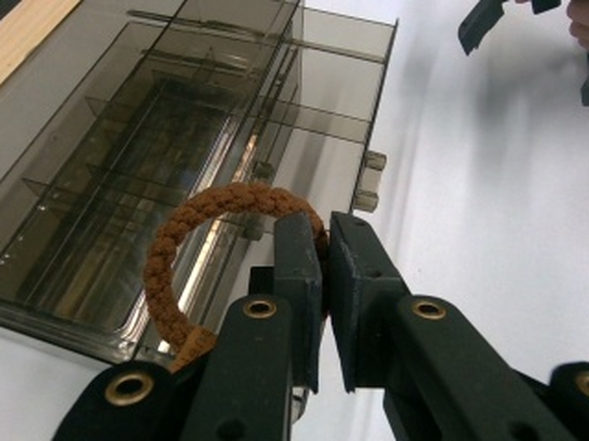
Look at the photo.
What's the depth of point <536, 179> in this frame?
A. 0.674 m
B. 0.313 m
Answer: B
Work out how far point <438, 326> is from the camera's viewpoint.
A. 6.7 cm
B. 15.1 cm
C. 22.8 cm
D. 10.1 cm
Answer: A
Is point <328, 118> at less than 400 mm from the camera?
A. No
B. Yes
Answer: B
